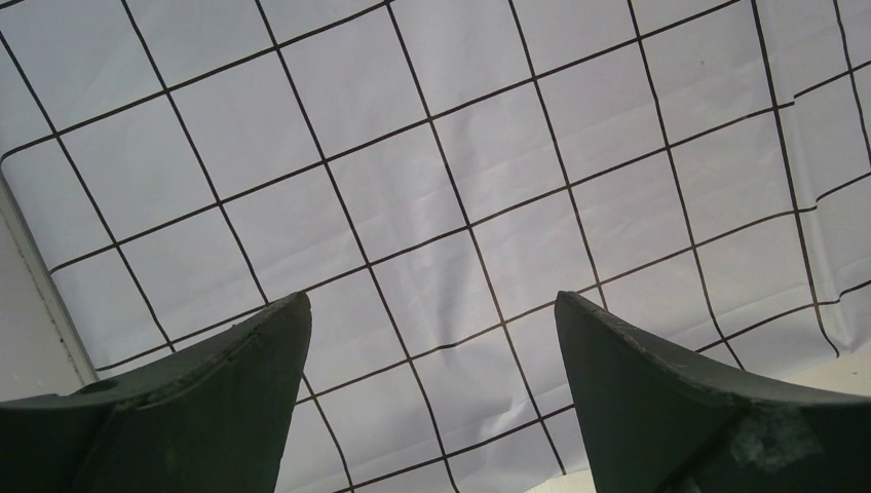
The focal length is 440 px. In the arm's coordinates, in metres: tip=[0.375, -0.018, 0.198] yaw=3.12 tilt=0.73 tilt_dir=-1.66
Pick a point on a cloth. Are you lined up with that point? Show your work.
Cloth: pixel (430, 159)
Spot straight below the gripper: (422, 234)
Gap right in the picture ≈ 0.007 m
Gap up in the picture ≈ 0.055 m
Picture right, in the arm's axes = (cos(yaw), sin(yaw)) = (cos(3.12), sin(3.12)) = (-1.000, 0.022)
Picture up, in the arm's axes = (-sin(yaw), cos(yaw)) = (-0.022, -1.000)
Move = gap right · picture right + gap up · picture up = 0.007 · (-1.000, 0.022) + 0.055 · (-0.022, -1.000) = (-0.008, -0.055) m
New position = tip + move = (0.375, -0.018) + (-0.008, -0.055) = (0.367, -0.073) m
Distance to move = √((-0.008)² + (-0.055)²) = 0.056 m
Lined up (within 0.02 m)? 0.056 ≥ 0.02, so no
